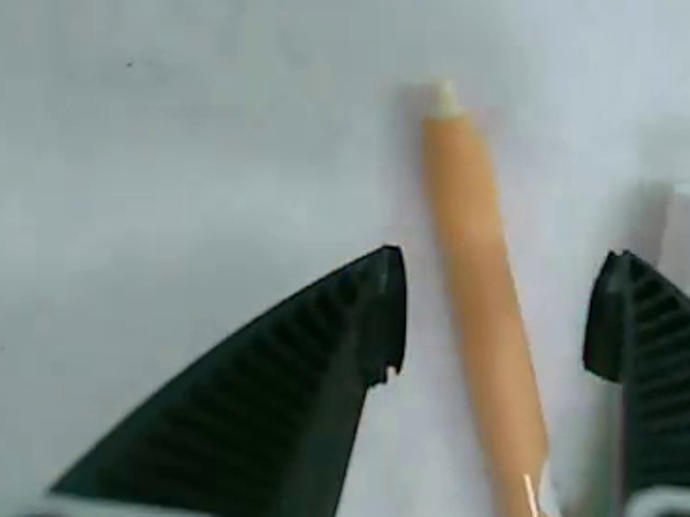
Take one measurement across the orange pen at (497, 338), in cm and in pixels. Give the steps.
Actual size: about 1.3 cm
Endpoints: (458, 349), (525, 332)
Size in the image = sqrt((525 - 458)^2 + (349 - 332)^2) = 69 px
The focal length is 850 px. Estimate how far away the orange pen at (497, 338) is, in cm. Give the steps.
Depth = focal length * actual size / size in the image = 850 * 1.3 / 69 = 16.0 cm
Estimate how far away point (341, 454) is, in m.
0.115
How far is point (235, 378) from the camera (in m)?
0.104
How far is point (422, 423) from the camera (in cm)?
16.6
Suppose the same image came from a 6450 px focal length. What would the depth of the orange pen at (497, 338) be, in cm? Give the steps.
Depth = focal length * actual size / size in the image = 6450 * 1.3 / 69 = 121.5 cm
